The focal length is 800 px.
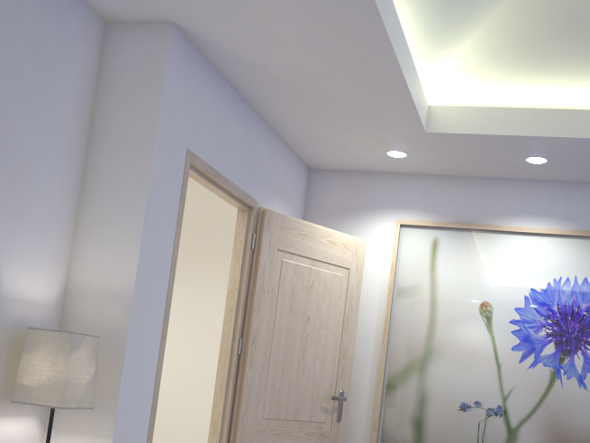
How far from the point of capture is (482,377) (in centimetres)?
474

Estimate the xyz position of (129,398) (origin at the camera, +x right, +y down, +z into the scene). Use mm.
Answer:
(-666, 710, 3199)

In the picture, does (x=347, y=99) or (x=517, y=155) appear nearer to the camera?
(x=347, y=99)

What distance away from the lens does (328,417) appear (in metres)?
4.69

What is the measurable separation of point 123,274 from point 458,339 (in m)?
2.39

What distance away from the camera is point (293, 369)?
4.52 meters

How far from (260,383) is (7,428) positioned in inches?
64.8

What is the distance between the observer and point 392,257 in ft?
16.6

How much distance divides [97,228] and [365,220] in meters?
2.26

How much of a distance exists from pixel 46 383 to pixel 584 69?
299 centimetres

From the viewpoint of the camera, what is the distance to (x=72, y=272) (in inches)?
130

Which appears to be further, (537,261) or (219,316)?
(219,316)

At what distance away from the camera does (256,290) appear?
14.3 ft

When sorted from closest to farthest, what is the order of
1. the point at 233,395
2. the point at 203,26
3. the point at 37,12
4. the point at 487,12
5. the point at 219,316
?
1. the point at 37,12
2. the point at 203,26
3. the point at 487,12
4. the point at 233,395
5. the point at 219,316

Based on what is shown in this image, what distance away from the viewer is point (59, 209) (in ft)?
10.6

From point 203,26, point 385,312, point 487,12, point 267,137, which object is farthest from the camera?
point 385,312

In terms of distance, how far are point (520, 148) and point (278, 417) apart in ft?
6.58

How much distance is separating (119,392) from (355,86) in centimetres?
177

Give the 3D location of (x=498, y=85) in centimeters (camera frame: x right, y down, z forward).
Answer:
(109, -72, 430)

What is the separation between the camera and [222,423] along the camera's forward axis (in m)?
4.21

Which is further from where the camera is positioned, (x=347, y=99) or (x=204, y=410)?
(x=204, y=410)

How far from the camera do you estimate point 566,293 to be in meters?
4.71

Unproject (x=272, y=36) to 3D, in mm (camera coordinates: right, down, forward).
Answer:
(-90, -761, 3425)
